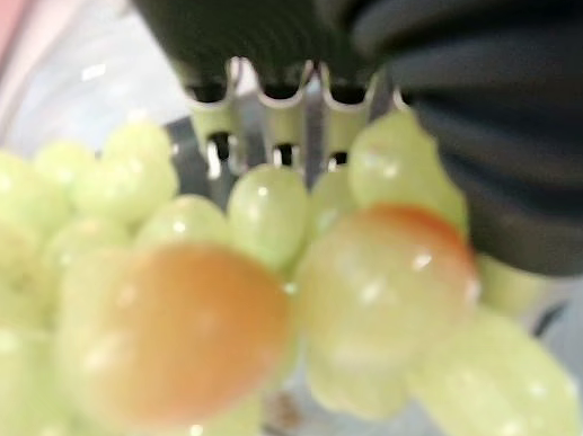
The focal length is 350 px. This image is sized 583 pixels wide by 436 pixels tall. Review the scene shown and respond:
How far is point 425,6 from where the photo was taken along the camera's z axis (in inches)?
1.85

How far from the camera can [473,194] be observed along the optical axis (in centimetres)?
7.1

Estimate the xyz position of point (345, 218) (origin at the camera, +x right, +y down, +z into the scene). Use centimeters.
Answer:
(1.1, 0.0, 6.8)

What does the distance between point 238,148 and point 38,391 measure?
0.103 meters

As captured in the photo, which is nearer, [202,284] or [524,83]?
[524,83]

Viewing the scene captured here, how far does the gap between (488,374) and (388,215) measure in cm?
3.0

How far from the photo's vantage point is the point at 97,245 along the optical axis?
0.085m

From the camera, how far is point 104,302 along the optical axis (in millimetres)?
63

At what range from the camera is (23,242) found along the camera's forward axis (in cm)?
8.4

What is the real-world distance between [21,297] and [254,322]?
5.1cm

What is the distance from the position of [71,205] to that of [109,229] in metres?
0.017

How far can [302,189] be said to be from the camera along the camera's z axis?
0.303ft

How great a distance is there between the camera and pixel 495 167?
53 millimetres

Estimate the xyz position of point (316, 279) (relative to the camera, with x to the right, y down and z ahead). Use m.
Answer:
(0.005, 0.012, 0.067)

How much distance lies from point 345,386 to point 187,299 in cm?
3.5

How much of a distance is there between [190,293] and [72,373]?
0.024m

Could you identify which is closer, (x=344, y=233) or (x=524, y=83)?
(x=524, y=83)

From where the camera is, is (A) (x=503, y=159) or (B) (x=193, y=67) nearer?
(A) (x=503, y=159)

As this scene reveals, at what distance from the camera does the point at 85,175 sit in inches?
3.99

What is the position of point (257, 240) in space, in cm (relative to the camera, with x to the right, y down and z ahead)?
(-0.8, 0.5, 8.2)

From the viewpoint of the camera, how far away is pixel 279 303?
7.0 centimetres
